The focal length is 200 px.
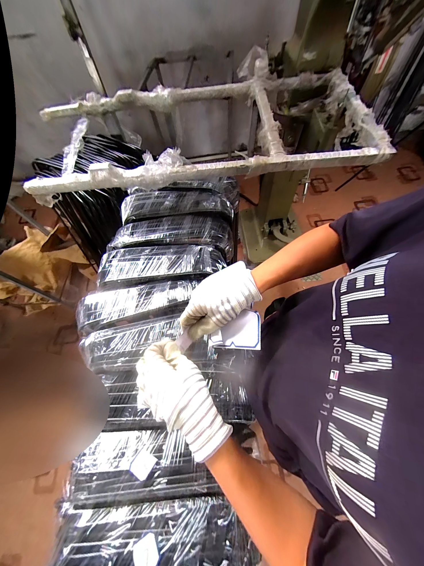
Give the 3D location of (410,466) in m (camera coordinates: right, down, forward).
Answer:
(0.116, 0.107, 0.116)

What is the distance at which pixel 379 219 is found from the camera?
0.814ft

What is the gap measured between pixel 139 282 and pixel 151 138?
1.477 m

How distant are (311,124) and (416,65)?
1508 mm

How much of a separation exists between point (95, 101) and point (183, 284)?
798 mm

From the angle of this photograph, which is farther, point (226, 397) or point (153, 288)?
point (153, 288)

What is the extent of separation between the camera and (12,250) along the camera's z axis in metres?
1.134

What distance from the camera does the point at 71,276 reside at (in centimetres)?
149.9

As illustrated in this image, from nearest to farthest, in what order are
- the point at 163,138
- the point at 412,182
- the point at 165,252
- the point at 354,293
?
the point at 354,293, the point at 165,252, the point at 163,138, the point at 412,182

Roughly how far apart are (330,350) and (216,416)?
14.4cm

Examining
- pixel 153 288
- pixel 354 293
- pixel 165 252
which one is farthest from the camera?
pixel 165 252

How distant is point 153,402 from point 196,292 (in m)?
0.152

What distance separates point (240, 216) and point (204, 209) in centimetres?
118.7

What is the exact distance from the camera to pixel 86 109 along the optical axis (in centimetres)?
75.0

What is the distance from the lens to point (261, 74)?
0.717 meters

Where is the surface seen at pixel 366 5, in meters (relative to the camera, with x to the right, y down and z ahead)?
(0.333, -0.599, 0.428)

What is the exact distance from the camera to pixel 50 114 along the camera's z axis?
2.469 feet

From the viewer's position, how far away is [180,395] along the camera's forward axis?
227mm

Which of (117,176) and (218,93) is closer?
(117,176)

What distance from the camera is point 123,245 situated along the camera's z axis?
1.829 feet

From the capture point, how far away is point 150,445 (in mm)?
367

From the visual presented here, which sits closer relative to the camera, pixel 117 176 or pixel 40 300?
pixel 117 176

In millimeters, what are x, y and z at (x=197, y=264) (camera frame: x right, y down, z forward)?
(-37, -48, 511)
